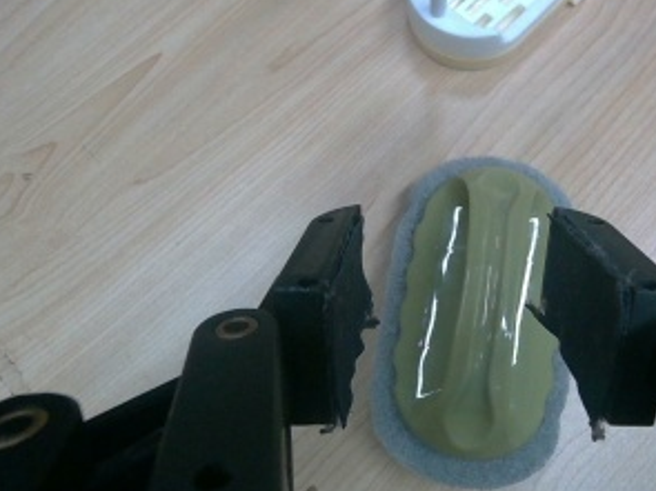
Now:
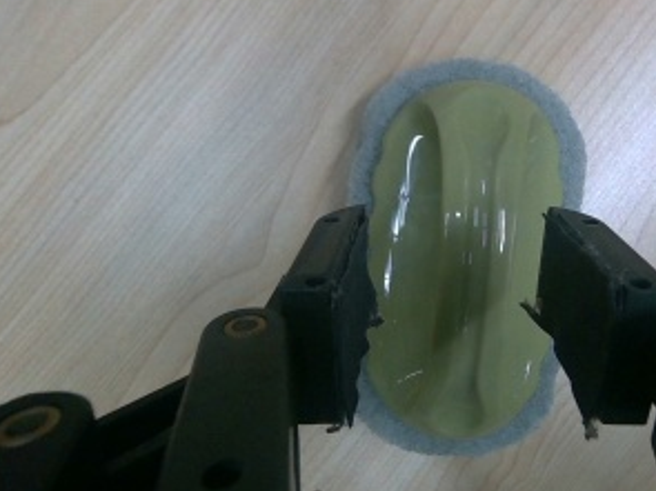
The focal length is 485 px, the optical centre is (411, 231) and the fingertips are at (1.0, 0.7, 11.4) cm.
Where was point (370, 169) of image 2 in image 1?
[412, 228]
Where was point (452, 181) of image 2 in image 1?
[476, 229]
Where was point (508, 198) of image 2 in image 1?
[516, 245]
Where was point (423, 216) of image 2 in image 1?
[452, 260]
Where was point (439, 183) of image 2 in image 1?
[466, 235]
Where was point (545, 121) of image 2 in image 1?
[549, 197]
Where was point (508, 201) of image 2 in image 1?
[516, 247]
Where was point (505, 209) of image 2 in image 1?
[515, 253]
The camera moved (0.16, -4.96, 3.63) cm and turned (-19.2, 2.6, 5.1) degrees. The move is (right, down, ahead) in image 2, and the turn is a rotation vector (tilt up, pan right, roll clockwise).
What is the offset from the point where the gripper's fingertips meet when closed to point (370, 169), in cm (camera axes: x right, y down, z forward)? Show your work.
In image 1: (412, 228)
Lens distortion: small
Corrected for the turn = (412, 228) rotated by (19.2, -2.6, -5.1) degrees = (381, 60)
Parallax in y = 60 - 169 = -109 px
Pixels from centre = 60 - 231 = -171 px
Depth = (focal length · move down - pixels from centre · move ahead) / parallax = (485 · (-4.96) - (-171) · 3.63) / (-109) = (-2405.6 - (-620.73)) / (-109) = -1784.87 / (-109) = 16.4 cm
Right of the camera = (x - centre x) · depth / focal length = (370 - 411) · 16.4 / 485 = -1.4 cm
Down from the camera = (y - centre y) · depth / focal length = (169 - 231) · 16.4 / 485 = -2.1 cm
Offset = (right, down, depth) - fingertips = (-1.4, -2.1, 16.4) - (1.0, 0.7, 11.4) = (-2.4, -2.8, 5.0) cm
Between the fingers? no
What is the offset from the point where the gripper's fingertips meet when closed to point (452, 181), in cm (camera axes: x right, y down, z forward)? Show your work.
In image 1: (476, 229)
Lens distortion: small
Corrected for the turn = (476, 229) rotated by (19.2, -2.6, -5.1) degrees = (449, 55)
Parallax in y = 55 - 181 = -126 px
Pixels from centre = 55 - 231 = -176 px
Depth = (focal length · move down - pixels from centre · move ahead) / parallax = (485 · (-4.96) - (-176) · 3.63) / (-126) = (-2405.6 - (-638.88)) / (-126) = -1766.72 / (-126) = 14.0 cm
Right of the camera = (x - centre x) · depth / focal length = (452 - 411) · 14.0 / 485 = 1.2 cm
Down from the camera = (y - centre y) · depth / focal length = (181 - 231) · 14.0 / 485 = -1.4 cm
Offset = (right, down, depth) - fingertips = (1.2, -1.4, 14.0) - (1.0, 0.7, 11.4) = (0.2, -2.1, 2.6) cm
Between the fingers? no
